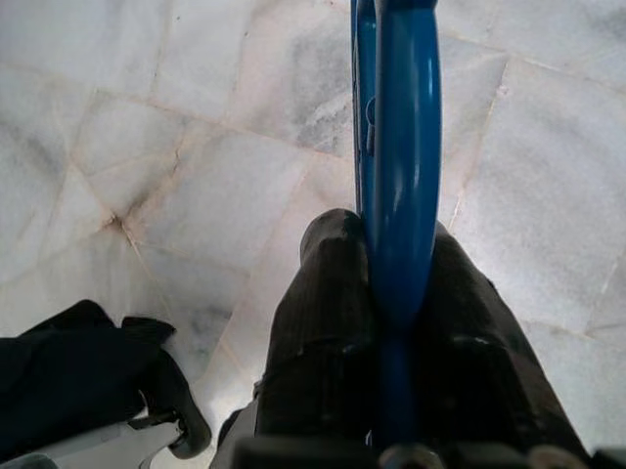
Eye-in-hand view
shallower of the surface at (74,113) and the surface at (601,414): The surface at (601,414).
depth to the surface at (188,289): 67.1 cm.
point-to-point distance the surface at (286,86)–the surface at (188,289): 38.8 cm.
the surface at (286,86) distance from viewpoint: 68.7 cm.
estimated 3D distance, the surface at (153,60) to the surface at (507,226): 68.3 cm.
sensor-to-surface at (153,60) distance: 72.2 cm.
